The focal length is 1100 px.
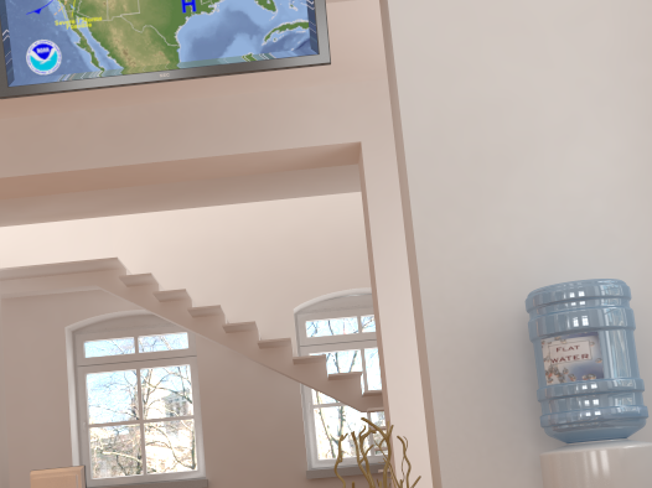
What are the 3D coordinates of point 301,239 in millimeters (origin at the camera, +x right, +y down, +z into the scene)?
(-245, -41, 11028)

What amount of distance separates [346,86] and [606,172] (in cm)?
294

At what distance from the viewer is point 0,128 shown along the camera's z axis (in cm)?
713

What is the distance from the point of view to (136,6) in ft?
14.9

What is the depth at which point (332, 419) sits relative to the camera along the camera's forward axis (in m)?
12.7

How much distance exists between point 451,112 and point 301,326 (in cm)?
677

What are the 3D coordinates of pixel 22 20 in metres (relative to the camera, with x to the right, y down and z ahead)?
(-1.25, -0.93, 4.52)

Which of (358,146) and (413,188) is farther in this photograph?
(358,146)

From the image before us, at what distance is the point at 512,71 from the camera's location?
4.62 m

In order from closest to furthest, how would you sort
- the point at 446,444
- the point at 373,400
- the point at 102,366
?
the point at 446,444 → the point at 373,400 → the point at 102,366

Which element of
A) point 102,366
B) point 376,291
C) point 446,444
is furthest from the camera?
point 102,366

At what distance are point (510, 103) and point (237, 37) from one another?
3.76 feet

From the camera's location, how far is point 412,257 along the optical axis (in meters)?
4.62

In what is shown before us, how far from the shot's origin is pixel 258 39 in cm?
455

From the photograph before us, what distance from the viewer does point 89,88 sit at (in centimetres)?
453

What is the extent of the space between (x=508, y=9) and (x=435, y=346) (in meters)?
1.44

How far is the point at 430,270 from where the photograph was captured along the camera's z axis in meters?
4.44

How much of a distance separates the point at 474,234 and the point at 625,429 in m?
0.99

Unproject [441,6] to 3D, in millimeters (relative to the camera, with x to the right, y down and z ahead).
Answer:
(476, -982, 4683)

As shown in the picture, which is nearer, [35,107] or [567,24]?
[567,24]

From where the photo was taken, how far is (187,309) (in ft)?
31.9

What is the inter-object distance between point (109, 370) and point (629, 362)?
785 centimetres

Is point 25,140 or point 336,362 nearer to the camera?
point 25,140
